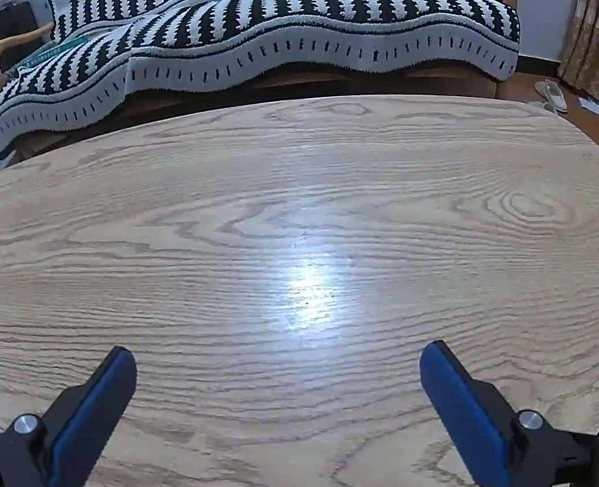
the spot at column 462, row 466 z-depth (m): 0.141
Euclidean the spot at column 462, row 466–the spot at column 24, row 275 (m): 0.376
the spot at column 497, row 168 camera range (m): 0.293
